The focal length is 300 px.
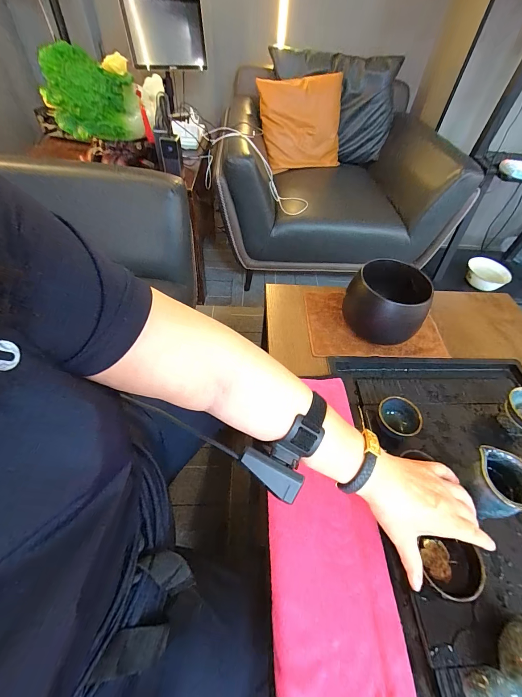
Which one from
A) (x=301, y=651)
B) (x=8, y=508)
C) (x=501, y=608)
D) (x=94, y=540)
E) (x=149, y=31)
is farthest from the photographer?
(x=149, y=31)

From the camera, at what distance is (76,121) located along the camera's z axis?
32.69 inches

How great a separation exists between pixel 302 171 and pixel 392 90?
0.574 metres

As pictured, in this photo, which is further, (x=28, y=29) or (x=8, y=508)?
(x=28, y=29)

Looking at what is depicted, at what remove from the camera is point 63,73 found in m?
0.777

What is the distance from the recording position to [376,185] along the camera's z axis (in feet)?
4.511

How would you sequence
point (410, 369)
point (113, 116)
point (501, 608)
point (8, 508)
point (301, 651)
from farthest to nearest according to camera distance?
point (113, 116) → point (410, 369) → point (501, 608) → point (301, 651) → point (8, 508)

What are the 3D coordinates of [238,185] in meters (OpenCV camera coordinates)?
(-0.076, -0.588, 1.027)

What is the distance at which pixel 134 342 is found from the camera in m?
0.212

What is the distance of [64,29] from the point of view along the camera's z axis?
1.154m

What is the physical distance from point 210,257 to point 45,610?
1535 millimetres

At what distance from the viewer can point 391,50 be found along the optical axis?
1.242 m

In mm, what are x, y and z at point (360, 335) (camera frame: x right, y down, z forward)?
(191, -29, 554)

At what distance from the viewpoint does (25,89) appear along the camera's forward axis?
4.167 ft

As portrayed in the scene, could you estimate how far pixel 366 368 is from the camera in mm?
552

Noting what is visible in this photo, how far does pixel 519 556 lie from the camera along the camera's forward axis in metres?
0.378

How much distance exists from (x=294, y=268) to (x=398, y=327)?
0.852 metres

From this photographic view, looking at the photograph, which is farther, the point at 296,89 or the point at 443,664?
the point at 296,89

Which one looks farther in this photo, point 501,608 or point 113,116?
point 113,116

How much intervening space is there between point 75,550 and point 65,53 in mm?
1147

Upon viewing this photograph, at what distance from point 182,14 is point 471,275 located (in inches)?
76.96

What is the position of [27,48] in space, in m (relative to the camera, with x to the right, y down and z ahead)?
(-0.980, -1.267, 1.222)

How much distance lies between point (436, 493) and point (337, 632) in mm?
177
